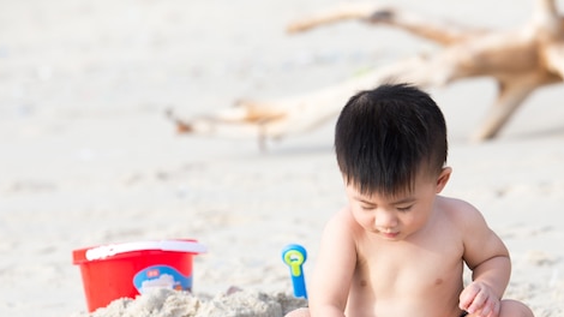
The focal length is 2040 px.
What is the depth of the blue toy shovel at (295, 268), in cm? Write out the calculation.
Endpoints: (294, 243), (294, 296)
Actual size: about 18.1 cm
Apparent size = 296 - 243 = 53 px
Distance from the camera = focal length * actual size / apparent size = 2040 * 18.1 / 53 = 696.7 cm
